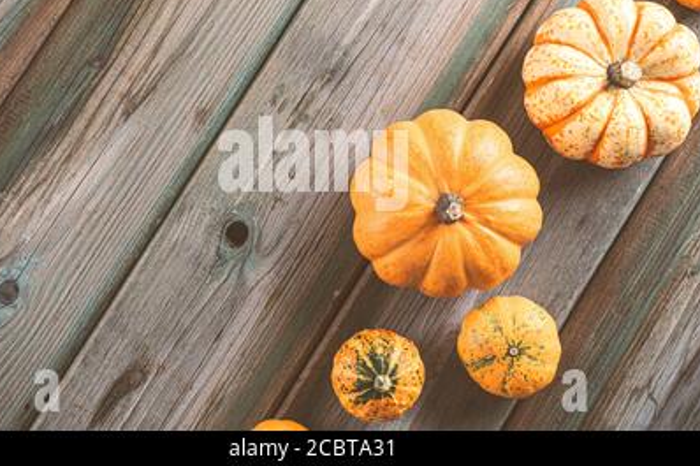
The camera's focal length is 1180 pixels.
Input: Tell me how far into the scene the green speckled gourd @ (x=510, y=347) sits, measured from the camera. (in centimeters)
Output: 78.1 cm
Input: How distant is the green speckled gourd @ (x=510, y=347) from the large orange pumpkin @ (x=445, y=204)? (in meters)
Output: 0.107 m
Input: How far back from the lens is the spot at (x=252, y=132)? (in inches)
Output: 33.2 in
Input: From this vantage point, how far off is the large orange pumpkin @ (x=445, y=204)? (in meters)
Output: 0.760 m
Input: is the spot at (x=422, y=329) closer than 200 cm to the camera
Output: yes
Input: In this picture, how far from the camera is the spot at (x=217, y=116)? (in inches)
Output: 33.4 in
